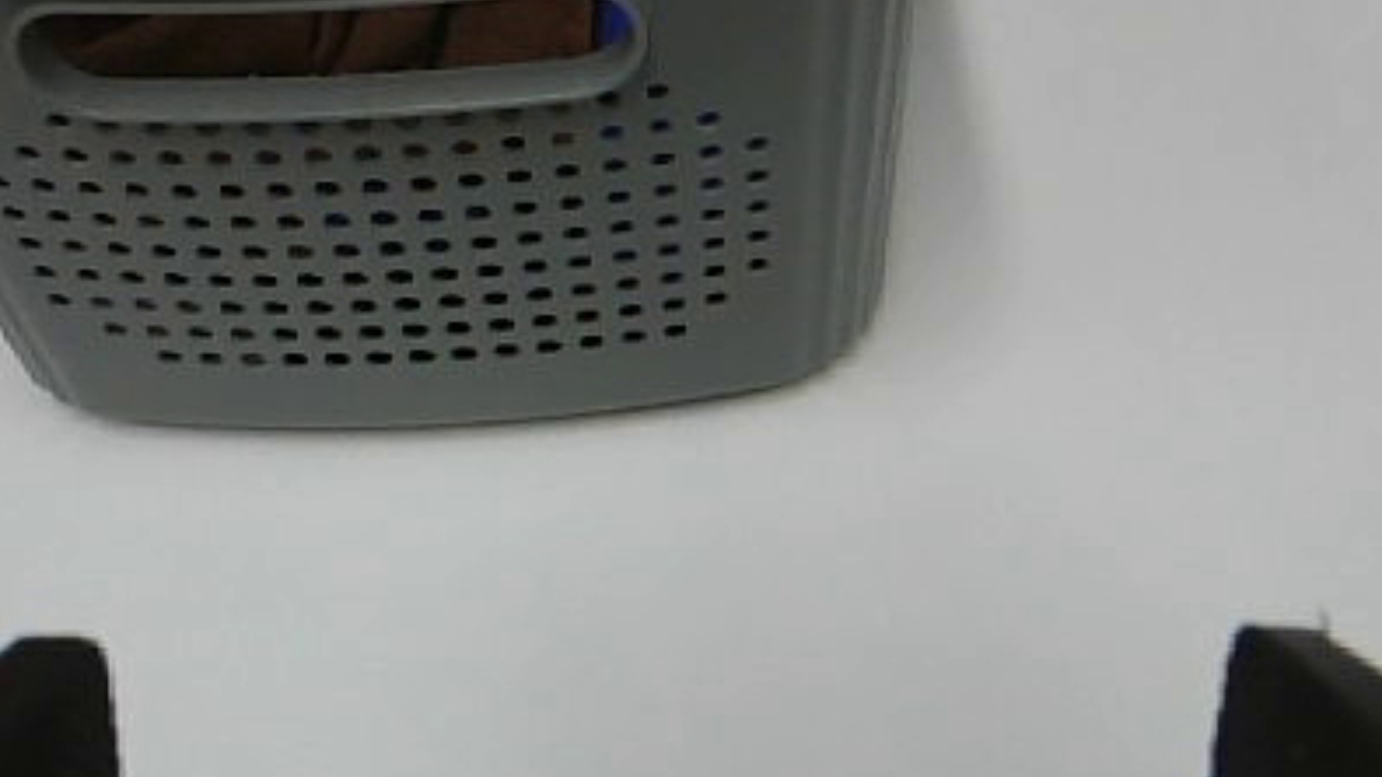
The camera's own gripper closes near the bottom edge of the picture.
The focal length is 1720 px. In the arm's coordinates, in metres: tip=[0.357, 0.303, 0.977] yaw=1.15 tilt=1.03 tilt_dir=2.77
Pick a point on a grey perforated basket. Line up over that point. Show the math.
Grey perforated basket: pixel (421, 225)
Going straight down, the gripper lands: below the image
Offset right in the image ≈ -0.062 m
Offset up in the image ≈ 0.197 m
Image right, in the arm's axes = (cos(yaw), sin(yaw)) = (cos(1.15), sin(1.15)) = (0.408, 0.913)
Image up, in the arm's axes = (-sin(yaw), cos(yaw)) = (-0.913, 0.408)
Move = offset right * image right + offset up * image up = -0.062 * (0.408, 0.913) + 0.197 * (-0.913, 0.408) = (-0.205, 0.024) m
New position = tip + move = (0.357, 0.303) + (-0.205, 0.024) = (0.152, 0.327) m
Distance to move = sqrt((-0.205)^2 + 0.024^2) = 0.206 m
Lined up before moving (within 0.02 m)? 0.206 >= 0.02, so no
